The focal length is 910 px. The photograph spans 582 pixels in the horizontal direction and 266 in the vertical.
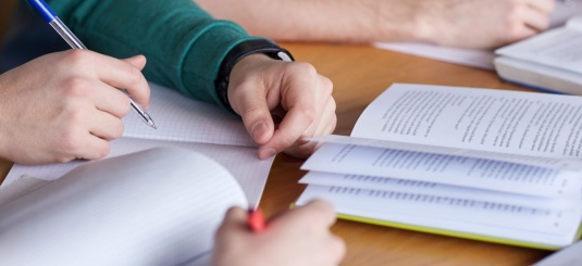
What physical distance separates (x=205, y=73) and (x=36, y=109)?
0.72ft

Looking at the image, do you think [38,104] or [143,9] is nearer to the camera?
[38,104]

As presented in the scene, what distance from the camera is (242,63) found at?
42.0 inches

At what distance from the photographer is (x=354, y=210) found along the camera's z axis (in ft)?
2.73

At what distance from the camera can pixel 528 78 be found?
3.93 feet

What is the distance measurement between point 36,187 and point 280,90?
0.28 metres

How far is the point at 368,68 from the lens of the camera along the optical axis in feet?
4.14

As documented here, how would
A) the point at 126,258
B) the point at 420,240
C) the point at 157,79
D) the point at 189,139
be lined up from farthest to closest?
the point at 157,79
the point at 189,139
the point at 420,240
the point at 126,258

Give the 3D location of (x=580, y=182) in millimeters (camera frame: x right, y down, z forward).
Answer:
(255, 44, 804)

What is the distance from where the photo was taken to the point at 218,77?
1.08 metres

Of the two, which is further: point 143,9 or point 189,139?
point 143,9

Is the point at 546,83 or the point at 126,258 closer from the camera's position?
the point at 126,258

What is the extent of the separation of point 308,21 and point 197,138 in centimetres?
41

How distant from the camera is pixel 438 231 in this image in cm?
80

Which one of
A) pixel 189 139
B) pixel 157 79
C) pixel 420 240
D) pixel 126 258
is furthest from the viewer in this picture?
pixel 157 79

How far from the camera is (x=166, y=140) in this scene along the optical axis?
1009 millimetres

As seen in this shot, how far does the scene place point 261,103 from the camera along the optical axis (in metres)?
0.99

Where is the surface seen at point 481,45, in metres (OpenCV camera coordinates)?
(0.28, -0.13, 1.35)

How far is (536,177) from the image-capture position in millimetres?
804

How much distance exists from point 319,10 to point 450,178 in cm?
61

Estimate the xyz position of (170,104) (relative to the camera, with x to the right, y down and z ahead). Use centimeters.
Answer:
(-15, -3, 112)

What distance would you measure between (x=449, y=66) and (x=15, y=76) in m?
0.60

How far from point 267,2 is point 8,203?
0.65 meters
